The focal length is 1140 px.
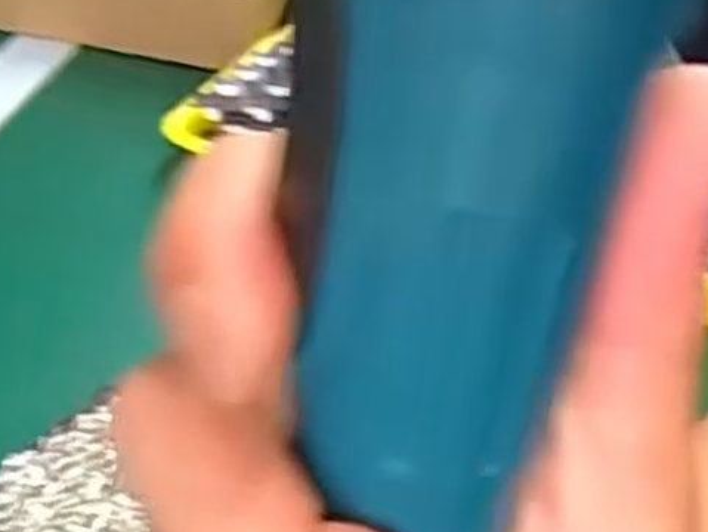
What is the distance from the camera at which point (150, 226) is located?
0.57m

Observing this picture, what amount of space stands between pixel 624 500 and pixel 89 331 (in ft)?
1.29

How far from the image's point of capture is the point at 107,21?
0.70 metres

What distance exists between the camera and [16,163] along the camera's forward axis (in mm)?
538

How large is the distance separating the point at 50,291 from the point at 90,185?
2.69 inches

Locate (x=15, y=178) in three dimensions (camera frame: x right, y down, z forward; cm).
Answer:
(-16.2, -4.2, 53.4)

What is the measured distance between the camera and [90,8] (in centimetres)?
68.8

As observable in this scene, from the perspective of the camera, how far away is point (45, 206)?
0.54m

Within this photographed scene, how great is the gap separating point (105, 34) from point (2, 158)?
0.20 m

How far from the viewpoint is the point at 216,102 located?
0.56m

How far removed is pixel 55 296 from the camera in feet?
1.69

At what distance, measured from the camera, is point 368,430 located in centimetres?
14.5

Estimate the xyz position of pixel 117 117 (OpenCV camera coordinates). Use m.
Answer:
(-0.126, -0.080, 0.601)

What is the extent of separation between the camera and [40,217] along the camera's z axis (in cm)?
53.3

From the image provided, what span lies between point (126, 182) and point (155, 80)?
102mm

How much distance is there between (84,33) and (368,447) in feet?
2.02

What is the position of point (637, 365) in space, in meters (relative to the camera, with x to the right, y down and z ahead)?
(0.034, 0.012, 0.144)
